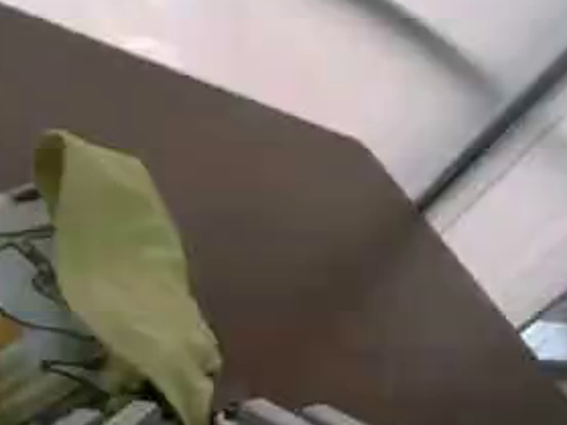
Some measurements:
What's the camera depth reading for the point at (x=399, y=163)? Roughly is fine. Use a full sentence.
From where the picture was taken, the point at (x=399, y=163) is about 1279 mm away.
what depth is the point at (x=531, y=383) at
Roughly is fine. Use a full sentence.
The point at (x=531, y=383) has a depth from the camera of 652 mm.
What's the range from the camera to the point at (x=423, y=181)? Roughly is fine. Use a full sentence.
As far as I can tell, the point at (x=423, y=181) is 1338 mm from the camera.
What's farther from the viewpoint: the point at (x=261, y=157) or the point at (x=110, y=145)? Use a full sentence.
Out of the point at (x=261, y=157) and the point at (x=110, y=145), the one further from the camera is the point at (x=261, y=157).
